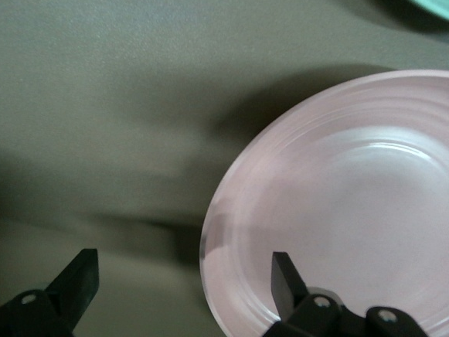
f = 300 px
Give the distance from the end effector fingertips to the pink plate at <341, 213>.
0.097 m
